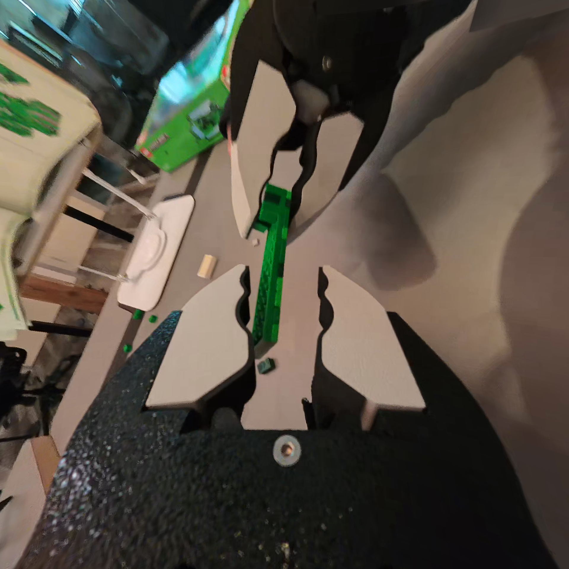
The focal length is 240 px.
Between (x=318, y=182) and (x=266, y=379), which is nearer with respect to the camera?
(x=318, y=182)

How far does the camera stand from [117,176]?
3303 millimetres

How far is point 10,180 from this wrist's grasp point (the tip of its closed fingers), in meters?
0.375

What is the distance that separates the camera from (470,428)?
5.7 centimetres

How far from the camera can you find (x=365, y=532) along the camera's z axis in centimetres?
4.0

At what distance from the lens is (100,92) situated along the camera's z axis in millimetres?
2404

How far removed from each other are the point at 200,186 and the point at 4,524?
650 mm

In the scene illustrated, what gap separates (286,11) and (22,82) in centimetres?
41.3

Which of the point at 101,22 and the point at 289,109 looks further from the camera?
the point at 101,22

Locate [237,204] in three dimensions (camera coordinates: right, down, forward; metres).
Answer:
(-0.029, -0.051, 0.150)

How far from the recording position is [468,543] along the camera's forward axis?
0.127 feet

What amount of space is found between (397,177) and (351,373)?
225mm

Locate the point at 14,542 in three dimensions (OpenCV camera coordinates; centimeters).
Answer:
(-39.8, 38.0, 35.1)

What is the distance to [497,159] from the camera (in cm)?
18.7

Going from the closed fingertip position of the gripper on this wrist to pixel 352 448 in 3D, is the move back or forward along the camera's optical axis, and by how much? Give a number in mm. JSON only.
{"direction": "back", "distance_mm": 94}

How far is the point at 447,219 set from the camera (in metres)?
0.194

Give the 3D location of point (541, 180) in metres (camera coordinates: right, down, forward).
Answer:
(0.180, -0.073, 0.167)

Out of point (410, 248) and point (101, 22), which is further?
point (101, 22)

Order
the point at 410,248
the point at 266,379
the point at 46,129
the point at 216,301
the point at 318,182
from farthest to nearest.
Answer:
1. the point at 46,129
2. the point at 266,379
3. the point at 410,248
4. the point at 318,182
5. the point at 216,301

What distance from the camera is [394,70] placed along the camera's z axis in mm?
136

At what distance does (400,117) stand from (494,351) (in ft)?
0.785

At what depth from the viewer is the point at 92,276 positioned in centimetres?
266.6

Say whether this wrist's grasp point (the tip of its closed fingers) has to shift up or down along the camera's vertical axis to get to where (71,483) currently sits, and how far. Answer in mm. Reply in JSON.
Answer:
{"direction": "down", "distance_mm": 49}

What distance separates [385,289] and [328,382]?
0.153 meters

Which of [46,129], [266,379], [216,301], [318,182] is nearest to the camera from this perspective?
[216,301]

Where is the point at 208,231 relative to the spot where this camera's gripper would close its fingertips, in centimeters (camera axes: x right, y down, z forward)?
(-12.3, -7.6, 24.2)

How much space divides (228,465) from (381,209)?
236mm
